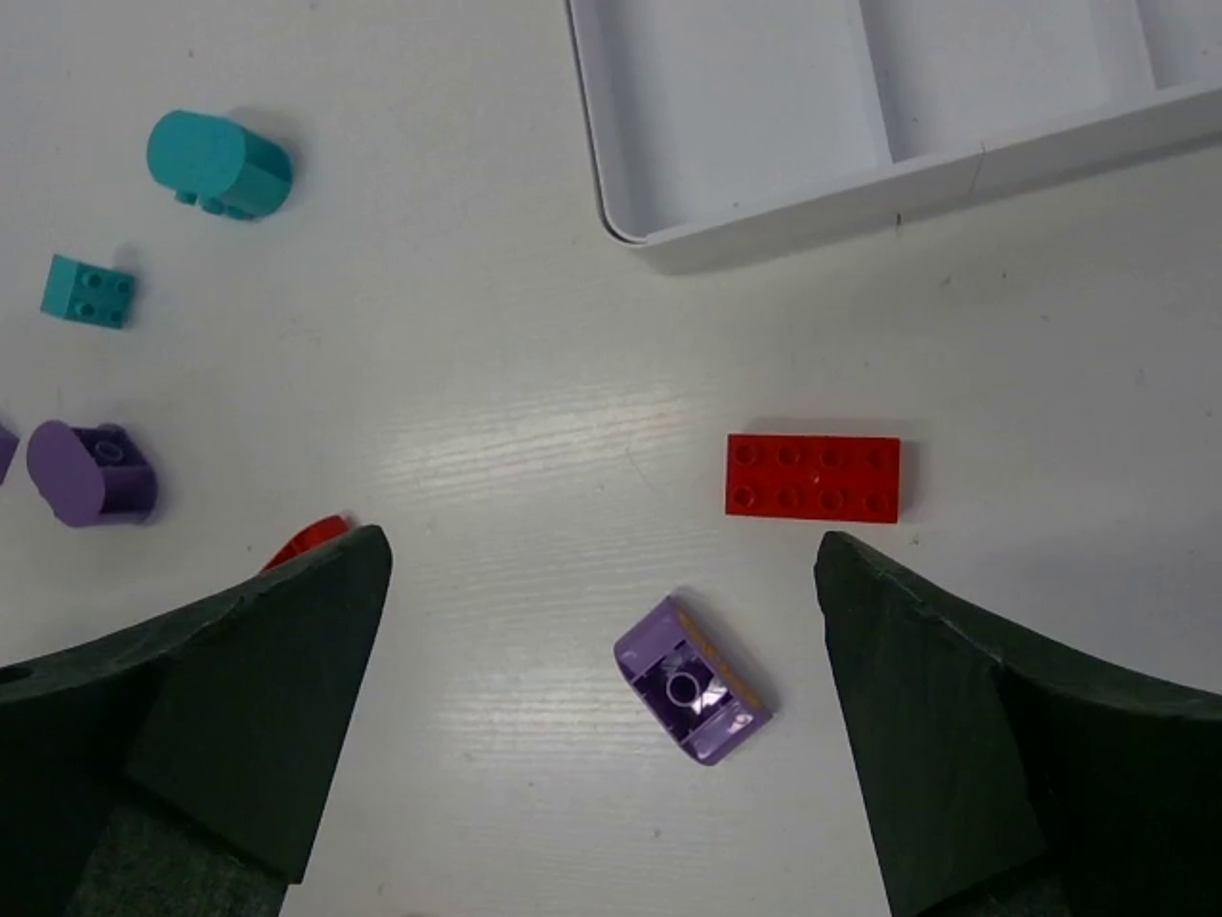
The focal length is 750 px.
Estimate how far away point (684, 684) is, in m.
0.298
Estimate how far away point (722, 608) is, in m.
0.309
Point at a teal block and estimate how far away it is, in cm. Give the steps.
Pixel: (218, 167)
Edge pixels: (149, 140), (289, 191)
Span in the image = √((289 - 149)² + (191 - 140)²) = 149 px
Physical span ≈ 7.0 cm
Depth = focal length × physical span / span in the image = 750 × 7.0 / 149 = 35.2 cm
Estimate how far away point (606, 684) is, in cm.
32.4
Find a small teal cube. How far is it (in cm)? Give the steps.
Pixel: (86, 295)
Edge pixels: (81, 322), (96, 268)
Span in the image = √((96 - 81)² + (322 - 268)²) = 56 px
Physical span ≈ 2.9 cm
Depth = focal length × physical span / span in the image = 750 × 2.9 / 56 = 38.8 cm
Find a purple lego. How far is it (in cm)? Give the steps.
Pixel: (711, 711)
Edge pixels: (638, 624), (737, 743)
Span in the image = √((737 - 638)² + (743 - 624)²) = 155 px
Physical span ≈ 5.9 cm
Depth = focal length × physical span / span in the image = 750 × 5.9 / 155 = 28.5 cm
